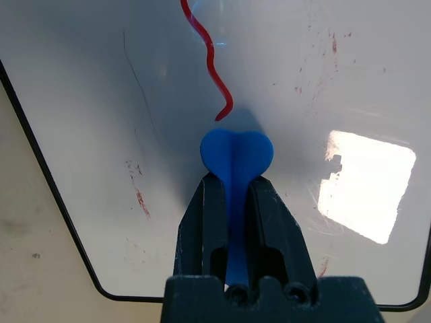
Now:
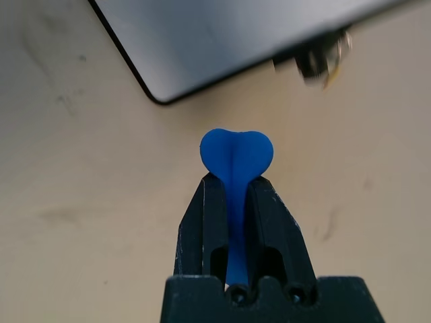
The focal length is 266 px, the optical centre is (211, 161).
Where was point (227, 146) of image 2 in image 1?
moved
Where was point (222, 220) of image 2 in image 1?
on the gripper
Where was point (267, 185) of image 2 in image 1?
on the gripper
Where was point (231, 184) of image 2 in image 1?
moved
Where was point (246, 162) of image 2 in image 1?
moved
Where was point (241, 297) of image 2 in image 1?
on the gripper
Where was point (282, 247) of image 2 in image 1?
on the gripper
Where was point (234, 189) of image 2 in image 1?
moved
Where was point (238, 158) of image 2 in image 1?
moved
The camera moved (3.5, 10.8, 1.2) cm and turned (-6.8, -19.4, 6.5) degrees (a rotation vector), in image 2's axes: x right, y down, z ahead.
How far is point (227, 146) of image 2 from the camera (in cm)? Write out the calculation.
Same point in image 1: it moved, so can't triangulate
Depth ≈ 10.4 cm
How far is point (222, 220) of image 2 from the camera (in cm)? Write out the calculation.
Same point in image 1: it moves with the camera, so can't triangulate
Depth ≈ 8.4 cm
